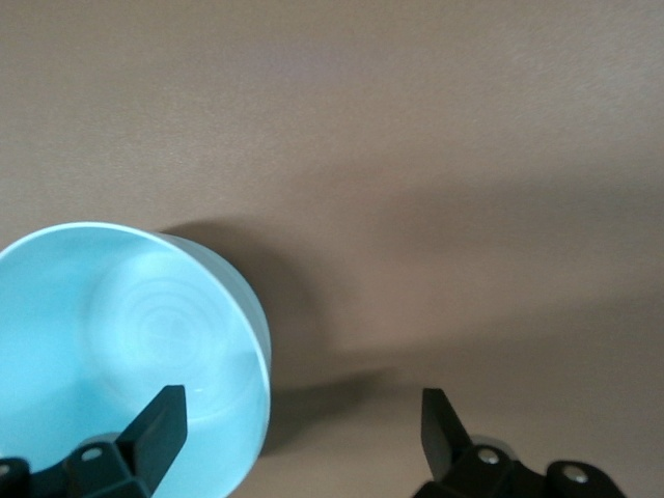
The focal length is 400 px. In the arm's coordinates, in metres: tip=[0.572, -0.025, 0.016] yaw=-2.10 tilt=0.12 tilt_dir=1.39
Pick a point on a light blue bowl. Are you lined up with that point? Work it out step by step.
Light blue bowl: at (116, 311)
Going straight down, the gripper lands at: (315, 374)
Offset right in the picture ≈ -0.093 m
Offset up in the picture ≈ 0.028 m
Picture right, in the arm's axes = (cos(yaw), sin(yaw)) = (cos(-2.10), sin(-2.10)) = (-0.505, -0.863)
Picture up, in the arm's axes = (-sin(yaw), cos(yaw)) = (0.863, -0.505)
Move = offset right * picture right + offset up * picture up = -0.093 * (-0.505, -0.863) + 0.028 * (0.863, -0.505) = (0.071, 0.066) m
Goal = tip + move = (0.572, -0.025) + (0.071, 0.066) = (0.643, 0.041) m
Distance to move = sqrt(0.071^2 + 0.066^2) = 0.097 m
Lined up (within 0.02 m)? 0.097 >= 0.02, so no
